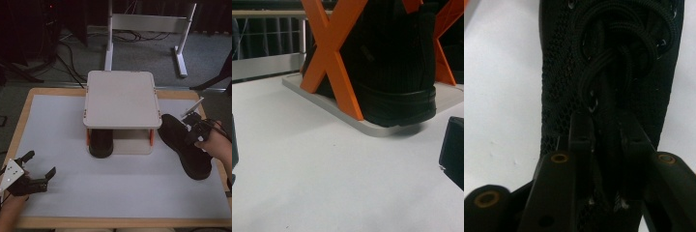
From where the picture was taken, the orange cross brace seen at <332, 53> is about 26 centimetres away.
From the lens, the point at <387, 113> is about 25 centimetres away.
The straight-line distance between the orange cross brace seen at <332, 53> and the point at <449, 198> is 20 centimetres.
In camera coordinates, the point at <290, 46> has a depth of 215 centimetres.
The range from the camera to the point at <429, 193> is 18 centimetres.
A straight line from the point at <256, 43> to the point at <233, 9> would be 72 centimetres long.
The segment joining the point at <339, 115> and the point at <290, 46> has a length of 209 centimetres.
